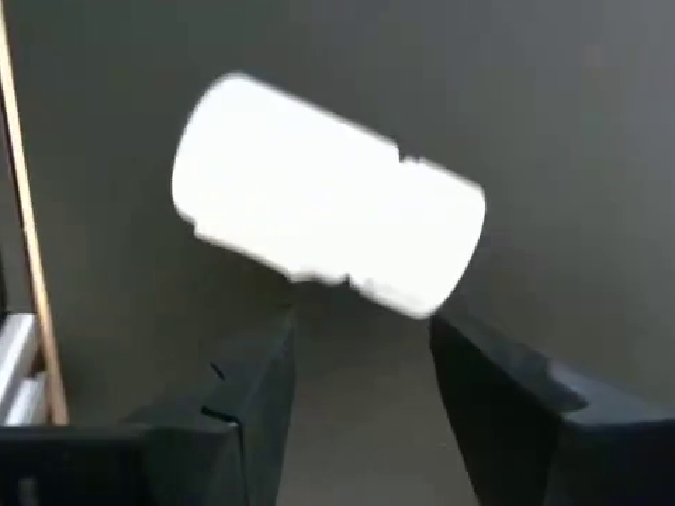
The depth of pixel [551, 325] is 5 inches.
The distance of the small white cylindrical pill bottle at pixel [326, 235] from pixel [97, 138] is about 3 inches.
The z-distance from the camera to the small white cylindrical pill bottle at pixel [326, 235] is 4 inches.
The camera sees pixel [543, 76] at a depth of 4 inches.
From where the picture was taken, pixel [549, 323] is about 5 inches away.
